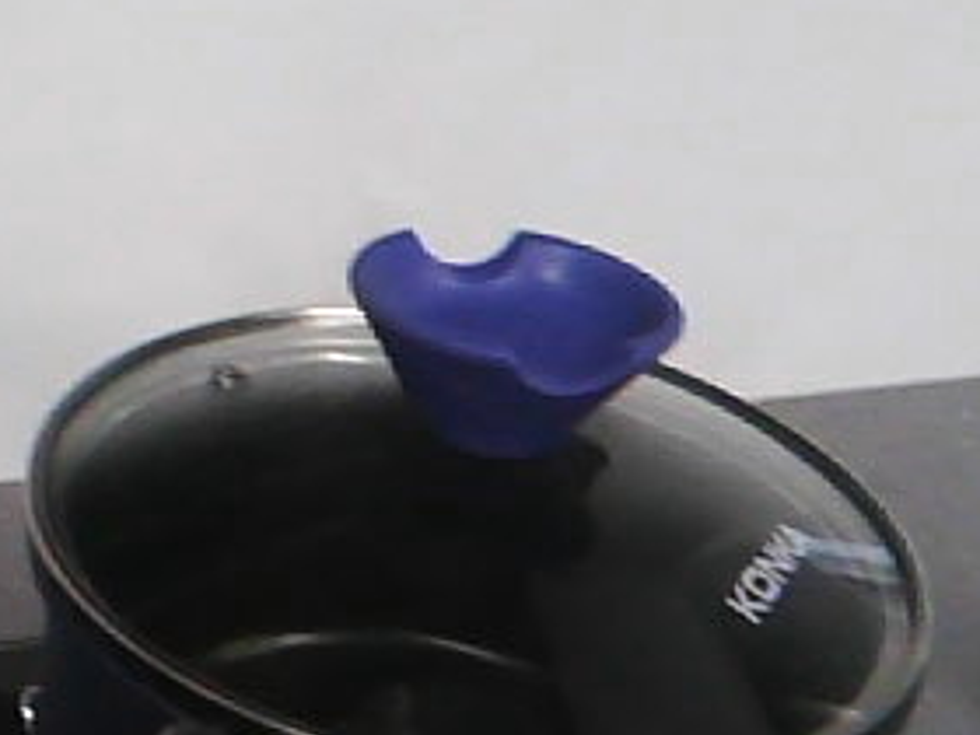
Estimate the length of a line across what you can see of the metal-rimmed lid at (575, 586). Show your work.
Real size: about 16.0 cm
Endpoints: (30, 488), (925, 650)
Size in pixels = sqrt((925 - 30)^2 + (650 - 488)^2) = 910 px
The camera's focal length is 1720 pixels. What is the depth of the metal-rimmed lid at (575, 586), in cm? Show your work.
Distance from the camera = focal length * real size / size in pixels = 1720 * 16.0 / 910 = 30.2 cm
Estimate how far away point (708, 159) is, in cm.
65.3
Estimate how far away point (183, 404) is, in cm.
35.3
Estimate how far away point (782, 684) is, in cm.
28.1
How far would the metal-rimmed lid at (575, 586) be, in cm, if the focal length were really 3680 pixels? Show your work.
Distance from the camera = focal length * real size / size in pixels = 3680 * 16.0 / 910 = 64.7 cm
